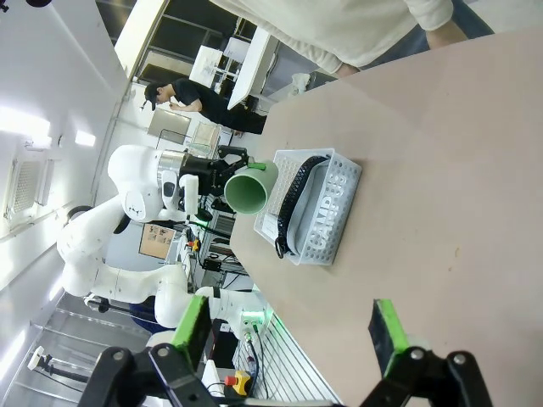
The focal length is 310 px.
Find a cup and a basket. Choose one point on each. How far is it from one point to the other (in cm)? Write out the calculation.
Cup: pixel (248, 190), depth: about 65.1 cm
Basket: pixel (336, 195), depth: about 54.1 cm
Offset across the image: about 16.6 cm
Depth offset = 65.1 - 54.1 = 11.0 cm
Total distance = sqrt(offset across the image^2 + depth offset^2) = sqrt(16.6^2 + 11.0^2) = 19.9 cm
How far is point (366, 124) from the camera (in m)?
0.564
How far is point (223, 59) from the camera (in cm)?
486.4
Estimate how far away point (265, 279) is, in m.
0.835
